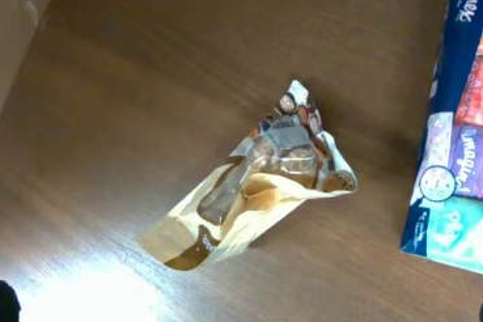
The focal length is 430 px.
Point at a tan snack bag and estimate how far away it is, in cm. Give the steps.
Position in the image: (286, 168)
Endpoints: (191, 268), (327, 132)
Size in the image = √((327 - 191)² + (268 - 132)²) = 192 px
Real size ≈ 17.4 cm
Distance from the camera = focal length · real size / size in the image = 430 · 17.4 / 192 = 39.0 cm
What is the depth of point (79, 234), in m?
0.501
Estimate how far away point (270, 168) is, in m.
0.377
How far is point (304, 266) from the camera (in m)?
0.407
